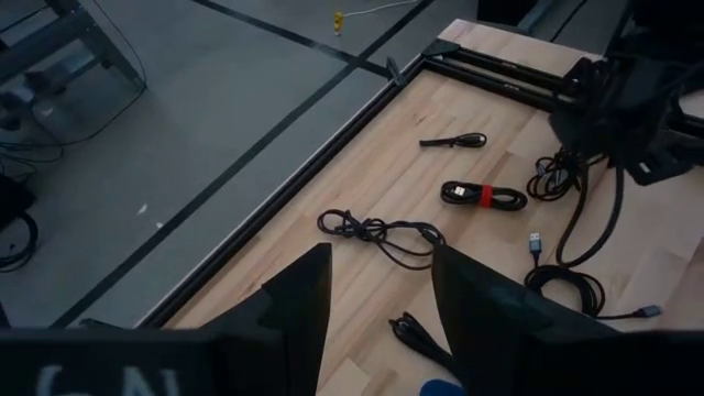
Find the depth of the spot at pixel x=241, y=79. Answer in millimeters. 2260 millimeters.
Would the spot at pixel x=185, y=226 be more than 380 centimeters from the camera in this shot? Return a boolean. False
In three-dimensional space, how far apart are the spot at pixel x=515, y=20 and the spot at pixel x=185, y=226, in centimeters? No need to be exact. 221 centimeters.
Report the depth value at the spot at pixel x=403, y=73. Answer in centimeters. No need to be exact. 74 centimeters.
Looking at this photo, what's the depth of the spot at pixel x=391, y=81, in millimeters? 735 millimeters.
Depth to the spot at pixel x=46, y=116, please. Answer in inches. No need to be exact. 93 inches.
